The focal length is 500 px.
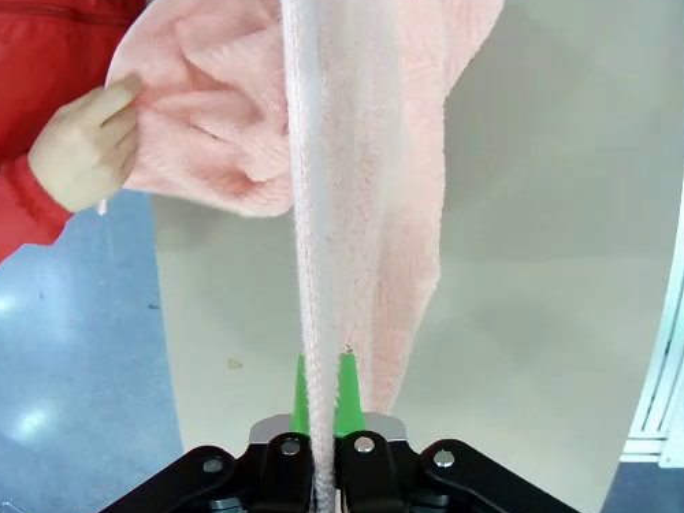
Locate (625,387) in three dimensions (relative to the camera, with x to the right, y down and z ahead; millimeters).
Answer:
(325, 150, 490)

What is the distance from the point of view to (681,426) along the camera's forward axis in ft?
2.018

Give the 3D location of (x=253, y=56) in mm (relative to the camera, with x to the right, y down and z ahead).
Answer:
(-80, -183, 424)

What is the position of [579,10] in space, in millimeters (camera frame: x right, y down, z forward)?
(232, -238, 402)

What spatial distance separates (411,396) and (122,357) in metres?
1.627

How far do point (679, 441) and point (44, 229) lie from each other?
2.939 ft

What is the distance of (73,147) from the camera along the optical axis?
0.366 m

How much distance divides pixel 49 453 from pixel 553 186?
275.5cm

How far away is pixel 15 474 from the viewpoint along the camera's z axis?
7.946ft

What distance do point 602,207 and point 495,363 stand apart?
0.203 meters

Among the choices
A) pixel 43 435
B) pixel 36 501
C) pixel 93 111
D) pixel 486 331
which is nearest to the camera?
pixel 93 111

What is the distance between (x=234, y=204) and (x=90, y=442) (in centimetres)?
216.3

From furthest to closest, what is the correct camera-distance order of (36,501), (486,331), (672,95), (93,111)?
(36,501), (486,331), (672,95), (93,111)

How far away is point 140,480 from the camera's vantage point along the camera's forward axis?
204.7 cm

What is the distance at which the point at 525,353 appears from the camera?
0.511 meters

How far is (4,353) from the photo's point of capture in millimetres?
2100

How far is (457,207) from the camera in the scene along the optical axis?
488 mm

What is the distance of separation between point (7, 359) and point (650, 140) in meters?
2.711

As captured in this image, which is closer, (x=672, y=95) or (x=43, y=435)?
(x=672, y=95)

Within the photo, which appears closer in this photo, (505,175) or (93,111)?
(93,111)

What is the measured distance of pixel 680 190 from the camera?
421 millimetres

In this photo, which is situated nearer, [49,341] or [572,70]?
[572,70]

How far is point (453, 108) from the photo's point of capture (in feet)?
1.519
